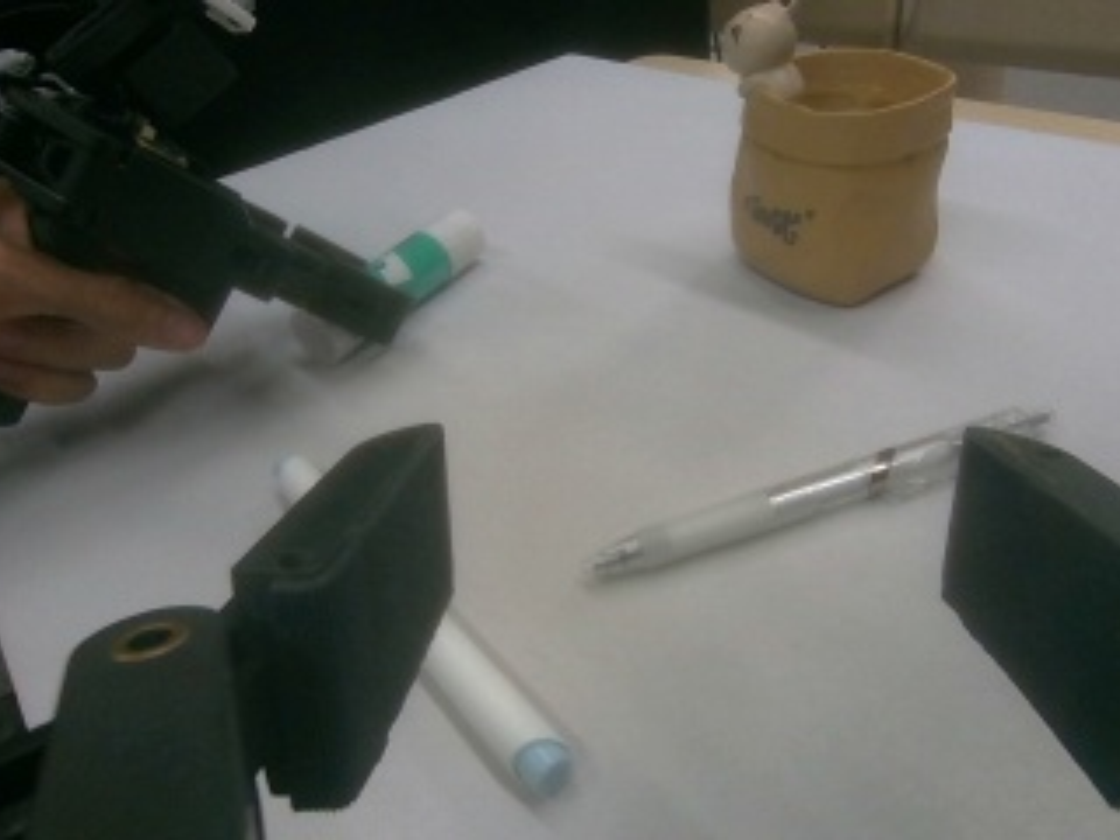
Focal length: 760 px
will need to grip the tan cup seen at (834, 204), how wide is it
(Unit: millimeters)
around 77 mm
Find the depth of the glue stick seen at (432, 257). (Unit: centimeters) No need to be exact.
around 34 cm
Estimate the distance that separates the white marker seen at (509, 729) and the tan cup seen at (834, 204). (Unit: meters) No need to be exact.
around 0.21 m
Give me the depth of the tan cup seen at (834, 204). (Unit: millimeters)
around 277 mm
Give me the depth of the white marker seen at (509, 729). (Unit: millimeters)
around 171 mm
